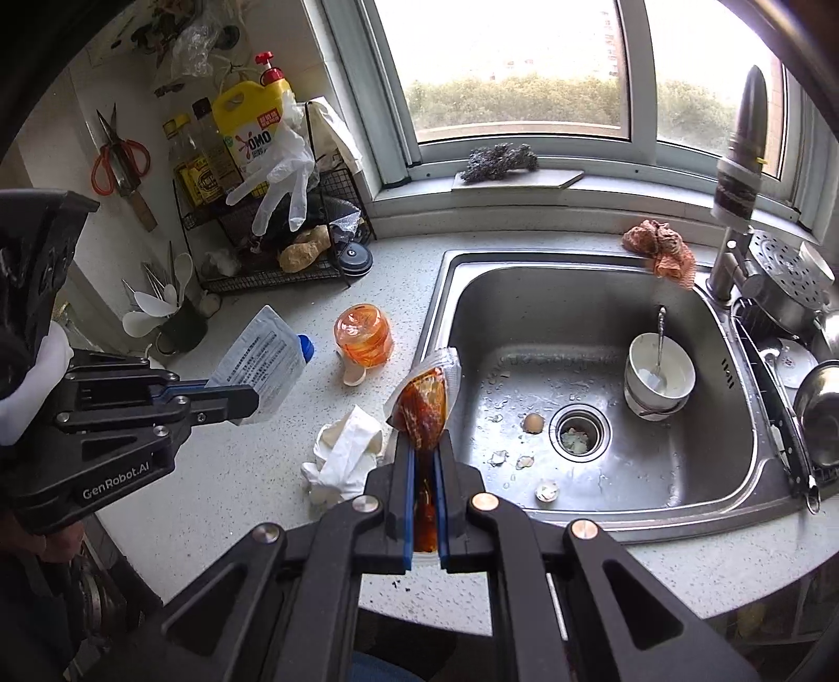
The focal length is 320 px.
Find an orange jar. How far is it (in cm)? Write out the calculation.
Location: (362, 330)
Edges: (353, 306), (373, 366)
Size in pixels = √((373 − 353)² + (366 − 306)²) = 63 px
Physical size ≈ 7.5 cm
Distance = focal length × physical size ÷ size in pixels = 320 × 7.5 ÷ 63 = 38.1 cm
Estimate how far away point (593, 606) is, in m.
0.041
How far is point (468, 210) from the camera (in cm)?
50.2
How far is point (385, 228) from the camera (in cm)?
56.2
